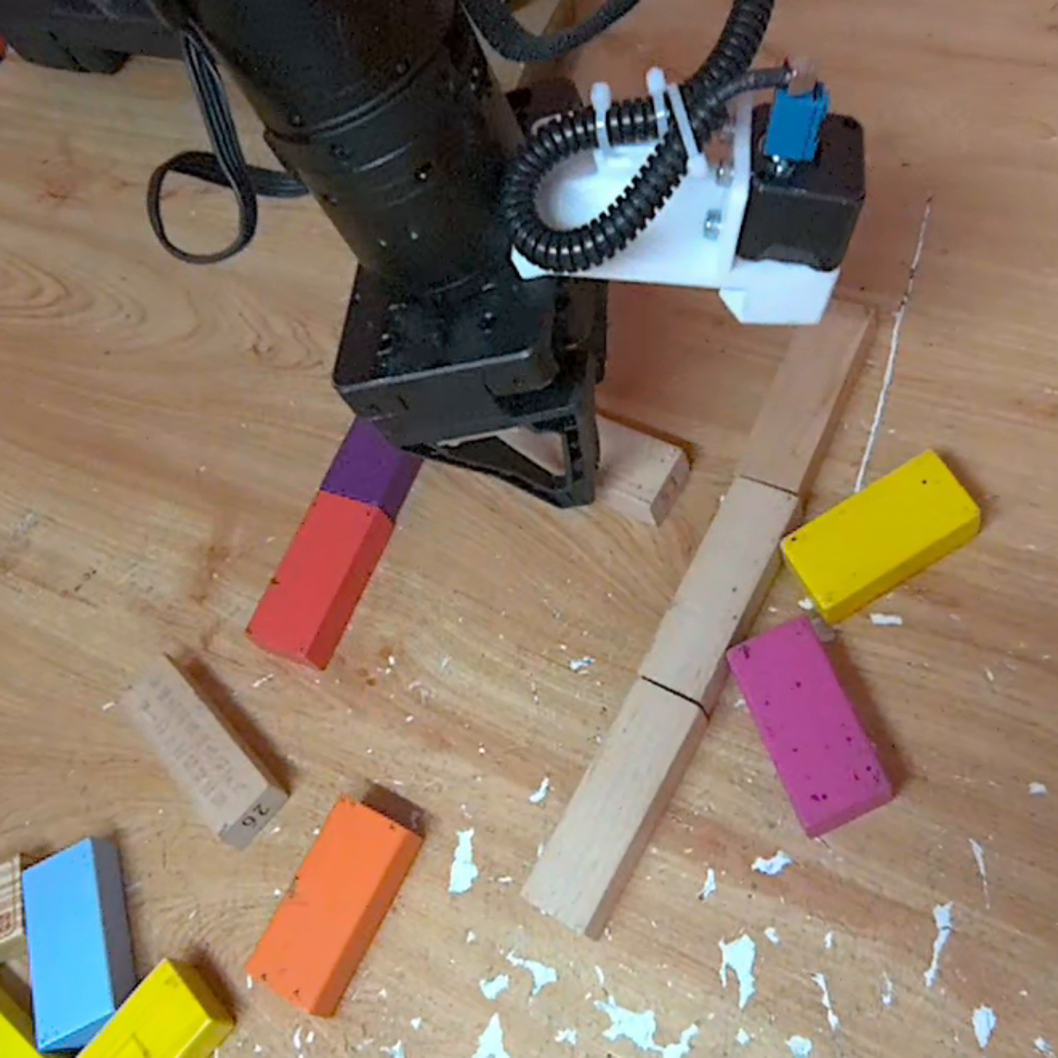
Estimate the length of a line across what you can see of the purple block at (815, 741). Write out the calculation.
Actual span ≈ 6.2 cm
Opposite edges: (763, 634), (853, 818)
Apparent span = sqrt((853 - 763)^2 + (818 - 634)^2) = 205 px
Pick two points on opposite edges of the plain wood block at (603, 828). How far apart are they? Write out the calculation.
Actual span ≈ 7.6 cm
Opposite edges: (556, 918), (676, 693)
Apparent span = sqrt((676 - 556)^2 + (918 - 693)^2) = 255 px
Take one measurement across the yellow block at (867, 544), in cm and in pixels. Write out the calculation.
Actual span ≈ 6.0 cm
Opposite edges: (804, 585), (961, 485)
Apparent span = sqrt((961 - 804)^2 + (585 - 485)^2) = 186 px
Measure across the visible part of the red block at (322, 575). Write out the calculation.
Actual span ≈ 6.1 cm
Opposite edges: (282, 656), (359, 502)
Apparent span = sqrt((359 - 282)^2 + (656 - 502)^2) = 172 px
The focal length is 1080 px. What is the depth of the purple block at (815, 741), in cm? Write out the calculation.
Distance = focal length * actual span / apparent span = 1080 * 6.2 / 205 = 32.7 cm
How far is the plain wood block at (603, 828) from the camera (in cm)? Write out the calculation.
Distance = focal length * actual span / apparent span = 1080 * 7.6 / 255 = 32.2 cm
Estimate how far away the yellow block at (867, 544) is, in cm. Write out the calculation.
Distance = focal length * actual span / apparent span = 1080 * 6.0 / 186 = 34.8 cm
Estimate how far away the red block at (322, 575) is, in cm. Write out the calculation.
Distance = focal length * actual span / apparent span = 1080 * 6.1 / 172 = 38.3 cm
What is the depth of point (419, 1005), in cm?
34.4
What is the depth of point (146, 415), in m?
0.479
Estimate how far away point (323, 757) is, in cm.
38.9
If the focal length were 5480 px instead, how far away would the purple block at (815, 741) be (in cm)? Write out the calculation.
Distance = focal length * actual span / apparent span = 5480 * 6.2 / 205 = 165.7 cm
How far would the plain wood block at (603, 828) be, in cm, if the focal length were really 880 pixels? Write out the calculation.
Distance = focal length * actual span / apparent span = 880 * 7.6 / 255 = 26.2 cm
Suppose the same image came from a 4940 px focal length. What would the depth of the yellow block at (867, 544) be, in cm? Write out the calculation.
Distance = focal length * actual span / apparent span = 4940 * 6.0 / 186 = 159.4 cm
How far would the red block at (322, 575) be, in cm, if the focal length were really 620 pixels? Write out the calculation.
Distance = focal length * actual span / apparent span = 620 * 6.1 / 172 = 22.0 cm
